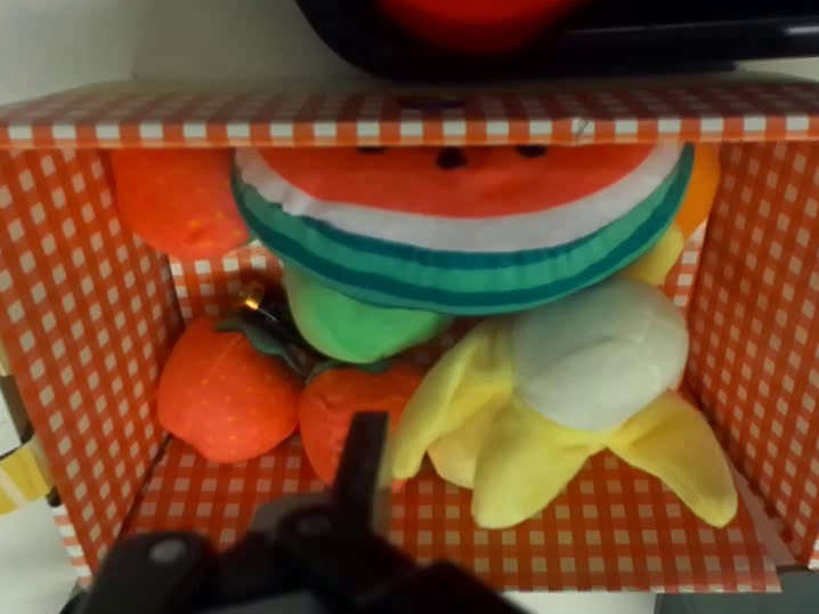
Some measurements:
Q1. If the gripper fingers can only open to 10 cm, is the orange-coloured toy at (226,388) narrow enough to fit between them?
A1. yes

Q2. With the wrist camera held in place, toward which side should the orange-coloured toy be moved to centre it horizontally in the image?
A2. right

